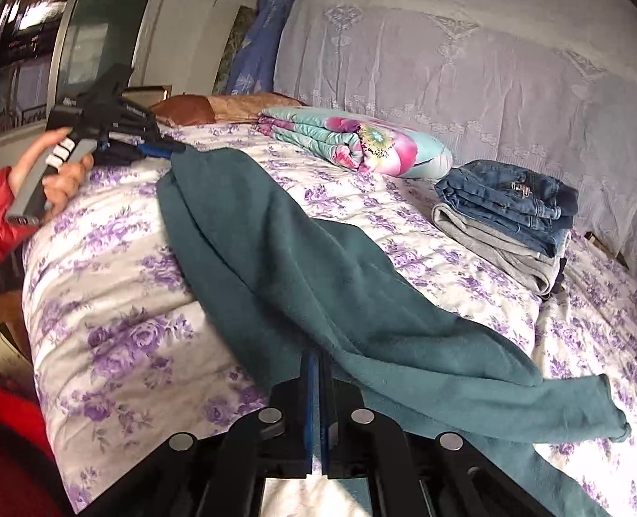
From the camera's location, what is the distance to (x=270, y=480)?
9.4 centimetres

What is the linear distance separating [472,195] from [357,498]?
45.3 cm

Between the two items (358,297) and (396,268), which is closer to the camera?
(358,297)

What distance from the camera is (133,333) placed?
13.7cm

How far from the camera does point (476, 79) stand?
2.197ft

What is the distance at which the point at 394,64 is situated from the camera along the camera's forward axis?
829 mm

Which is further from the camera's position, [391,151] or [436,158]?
[436,158]

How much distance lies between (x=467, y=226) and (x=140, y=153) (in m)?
0.507

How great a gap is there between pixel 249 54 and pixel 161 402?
181.8 centimetres

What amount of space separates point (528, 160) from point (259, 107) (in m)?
0.868

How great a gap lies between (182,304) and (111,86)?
0.932ft

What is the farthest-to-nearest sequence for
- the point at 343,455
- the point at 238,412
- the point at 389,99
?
1. the point at 389,99
2. the point at 238,412
3. the point at 343,455

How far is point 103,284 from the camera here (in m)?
0.172

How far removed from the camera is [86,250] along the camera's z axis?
0.640ft

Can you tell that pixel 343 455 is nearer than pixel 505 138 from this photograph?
Yes

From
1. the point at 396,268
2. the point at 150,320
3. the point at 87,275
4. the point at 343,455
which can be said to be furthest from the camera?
the point at 396,268

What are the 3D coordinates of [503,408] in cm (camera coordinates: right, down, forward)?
(10.5, 8.1, 11.9)

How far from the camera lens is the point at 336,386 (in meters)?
0.085

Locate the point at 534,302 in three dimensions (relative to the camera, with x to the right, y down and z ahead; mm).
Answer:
(325, 57, 335)

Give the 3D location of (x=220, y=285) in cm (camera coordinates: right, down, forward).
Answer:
(-6.8, 1.8, 18.9)

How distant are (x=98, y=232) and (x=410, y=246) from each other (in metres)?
0.366

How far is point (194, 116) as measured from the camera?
0.709 m

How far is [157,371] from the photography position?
4.98 inches
